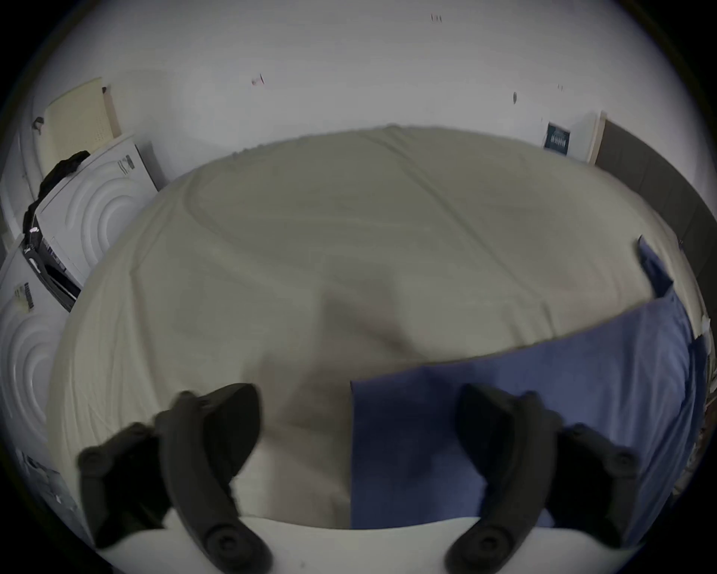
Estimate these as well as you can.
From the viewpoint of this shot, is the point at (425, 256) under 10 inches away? yes
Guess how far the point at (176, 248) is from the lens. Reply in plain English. From the viewpoint of this photo, the point at (176, 248) is 8.2 inches away.
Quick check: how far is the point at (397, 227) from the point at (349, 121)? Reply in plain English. distance from the point at (397, 227) to the point at (349, 121) is roughly 27.7 inches
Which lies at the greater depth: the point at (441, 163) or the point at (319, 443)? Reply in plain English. Checking the point at (441, 163) against the point at (319, 443), the farther from the camera turns out to be the point at (441, 163).
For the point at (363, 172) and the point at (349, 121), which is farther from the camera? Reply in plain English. Comparing the point at (363, 172) with the point at (349, 121), the object at greater depth is the point at (349, 121).
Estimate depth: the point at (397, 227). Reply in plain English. By my estimate, the point at (397, 227) is 7.2 inches from the camera.
